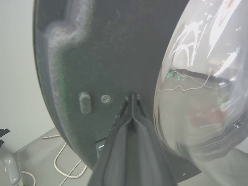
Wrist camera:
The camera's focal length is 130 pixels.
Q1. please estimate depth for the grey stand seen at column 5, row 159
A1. Around 61.4 centimeters.

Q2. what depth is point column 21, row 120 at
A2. I'd say 69.2 centimeters.

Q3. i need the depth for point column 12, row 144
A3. Around 68.8 centimeters.

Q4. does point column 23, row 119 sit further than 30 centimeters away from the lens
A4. Yes

